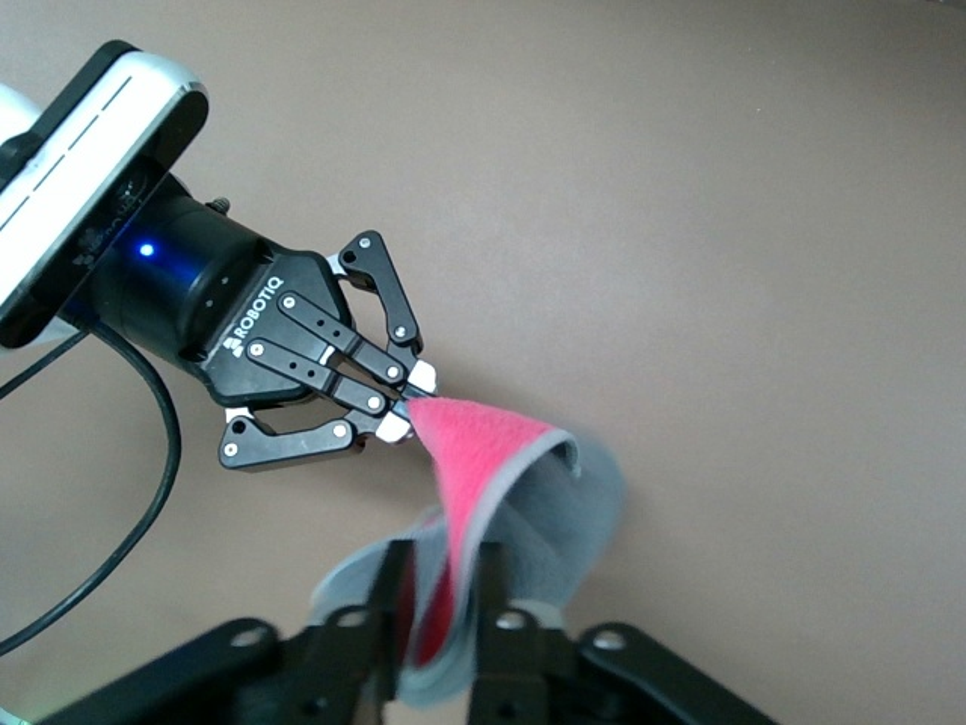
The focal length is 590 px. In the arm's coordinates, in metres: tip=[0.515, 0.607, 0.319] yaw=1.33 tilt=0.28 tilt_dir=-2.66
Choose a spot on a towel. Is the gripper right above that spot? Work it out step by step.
Towel: pixel (455, 429)
Spot straight below the gripper: (448, 577)
Offset right in the picture ≈ -0.002 m
Offset up in the picture ≈ 0.041 m
Picture right, in the arm's axes = (cos(yaw), sin(yaw)) = (cos(1.33), sin(1.33)) = (0.238, 0.971)
Picture up, in the arm's axes = (-sin(yaw), cos(yaw)) = (-0.971, 0.238)
Move = offset right × picture right + offset up × picture up = -0.002 × (0.238, 0.971) + 0.041 × (-0.971, 0.238) = (-0.040, 0.008) m
Goal = tip + move = (0.515, 0.607) + (-0.040, 0.008) = (0.475, 0.615) m
Length of the move = √((-0.040)² + 0.008²) = 0.041 m
Lined up (within 0.02 m)? 0.041 ≥ 0.02, so no
